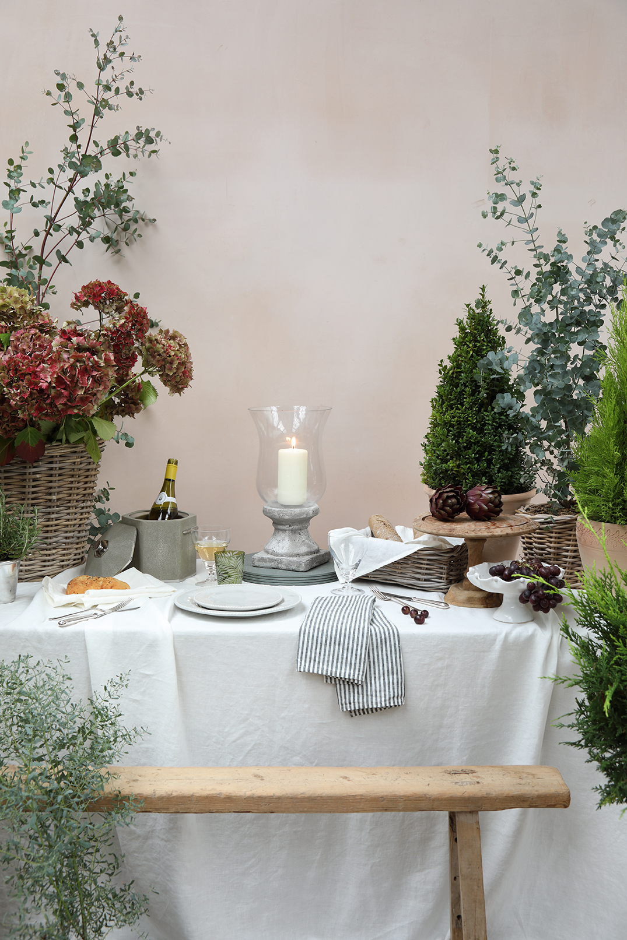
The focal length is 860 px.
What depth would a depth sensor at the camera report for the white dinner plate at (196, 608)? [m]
1.82
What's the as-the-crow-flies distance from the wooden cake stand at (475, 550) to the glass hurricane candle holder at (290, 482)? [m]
0.47
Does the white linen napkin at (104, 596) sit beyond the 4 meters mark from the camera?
no
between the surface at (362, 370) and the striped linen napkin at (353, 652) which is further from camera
surface at (362, 370)
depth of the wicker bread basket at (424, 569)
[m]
2.00
